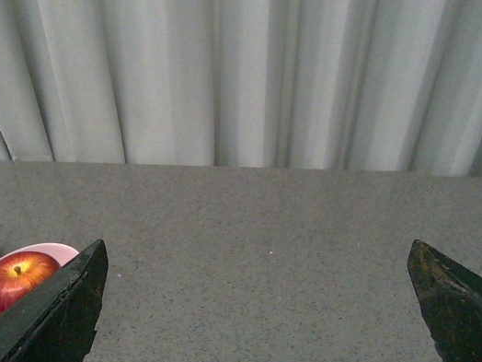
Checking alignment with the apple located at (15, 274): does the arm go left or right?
left
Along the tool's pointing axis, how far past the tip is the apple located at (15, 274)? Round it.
7 inches
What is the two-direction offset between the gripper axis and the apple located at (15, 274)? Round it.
left 9 inches, down 8 inches
